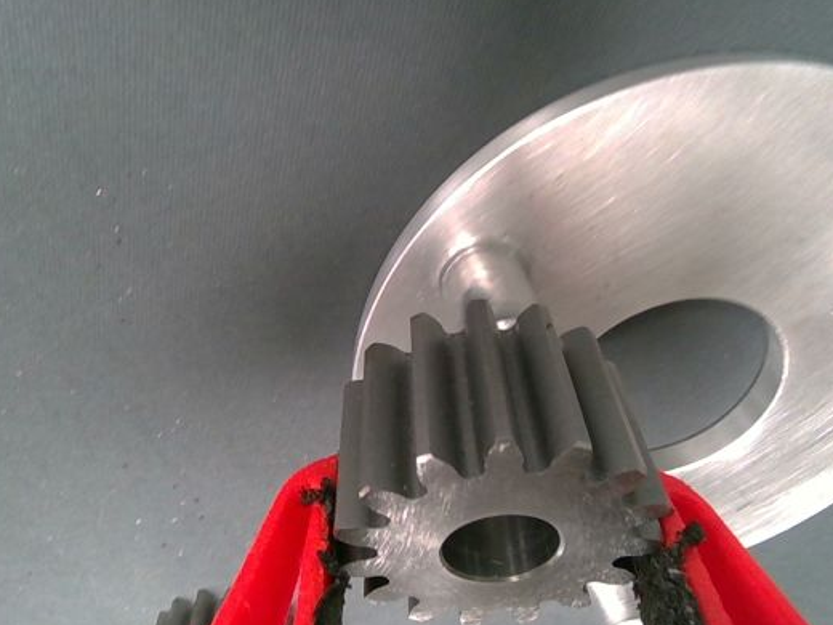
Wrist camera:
**Question:** How far should the jaws open to grab the gear @ (500, 478)? Roughly is fine. Write numbers in words.
**Answer:** four centimetres

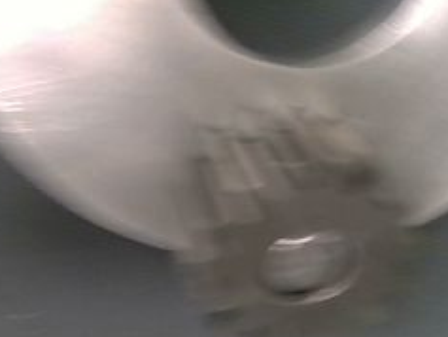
**Question:** How far should the jaws open to grab the silver planetary gear? Roughly is fine. Write numbers in words.
**Answer:** four centimetres

